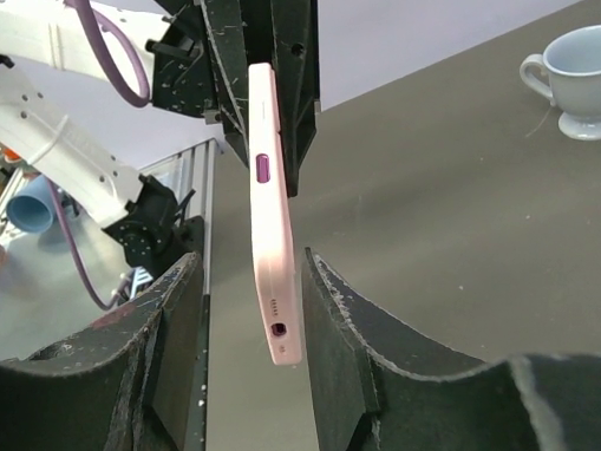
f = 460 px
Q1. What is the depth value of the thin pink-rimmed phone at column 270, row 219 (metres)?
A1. 0.165 m.

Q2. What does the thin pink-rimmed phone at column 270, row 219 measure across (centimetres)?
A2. 1.4 cm.

